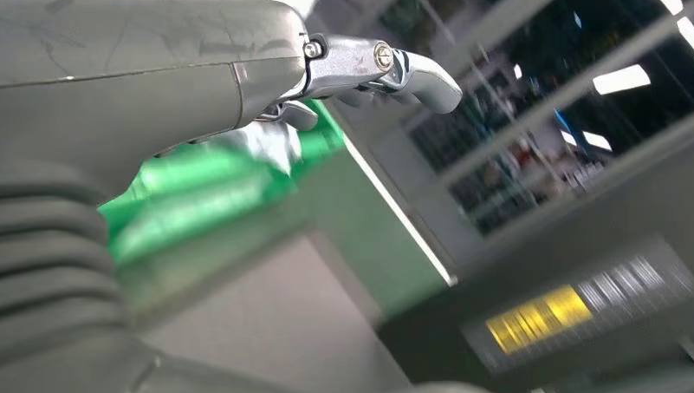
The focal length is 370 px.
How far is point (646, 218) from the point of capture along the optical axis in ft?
0.949

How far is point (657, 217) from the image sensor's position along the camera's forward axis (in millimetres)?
287

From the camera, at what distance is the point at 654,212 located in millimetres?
287

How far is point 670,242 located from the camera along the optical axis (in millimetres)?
285

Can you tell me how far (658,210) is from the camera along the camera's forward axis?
286 millimetres
